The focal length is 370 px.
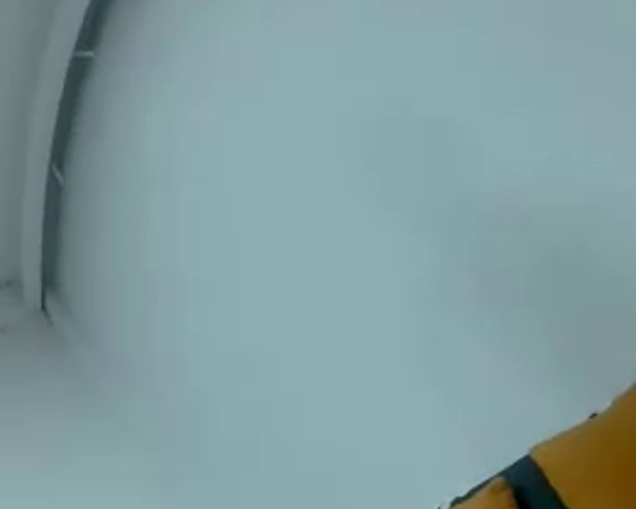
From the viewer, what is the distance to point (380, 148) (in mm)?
859

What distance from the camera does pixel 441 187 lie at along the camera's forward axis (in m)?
0.775

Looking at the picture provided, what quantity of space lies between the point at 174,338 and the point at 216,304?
346mm

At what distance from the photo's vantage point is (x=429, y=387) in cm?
82.7

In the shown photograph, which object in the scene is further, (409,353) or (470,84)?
(409,353)

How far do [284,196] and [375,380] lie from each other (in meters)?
0.544

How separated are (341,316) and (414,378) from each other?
252mm

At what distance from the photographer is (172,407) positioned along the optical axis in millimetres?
1621

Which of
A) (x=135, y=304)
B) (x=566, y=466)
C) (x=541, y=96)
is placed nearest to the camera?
(x=566, y=466)

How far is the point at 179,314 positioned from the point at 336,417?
746mm

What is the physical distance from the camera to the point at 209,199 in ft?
4.093

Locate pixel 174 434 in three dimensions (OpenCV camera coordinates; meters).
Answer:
(-0.727, 0.801, 1.649)

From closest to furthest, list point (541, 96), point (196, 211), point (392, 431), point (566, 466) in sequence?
point (566, 466) → point (541, 96) → point (392, 431) → point (196, 211)

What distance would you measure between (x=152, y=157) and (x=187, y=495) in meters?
1.408

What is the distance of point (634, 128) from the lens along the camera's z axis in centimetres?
53.4

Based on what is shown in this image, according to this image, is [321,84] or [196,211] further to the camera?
[196,211]

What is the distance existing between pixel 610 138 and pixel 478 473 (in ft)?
2.698

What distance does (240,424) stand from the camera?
1.314m

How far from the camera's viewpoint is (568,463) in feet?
1.600

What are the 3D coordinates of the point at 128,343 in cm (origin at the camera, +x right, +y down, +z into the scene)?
(-92.0, 37.1, 174.8)

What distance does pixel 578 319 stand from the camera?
60.5 cm

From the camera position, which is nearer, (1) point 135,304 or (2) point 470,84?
(2) point 470,84

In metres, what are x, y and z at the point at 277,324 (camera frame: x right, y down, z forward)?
(-0.124, 0.202, 1.121)
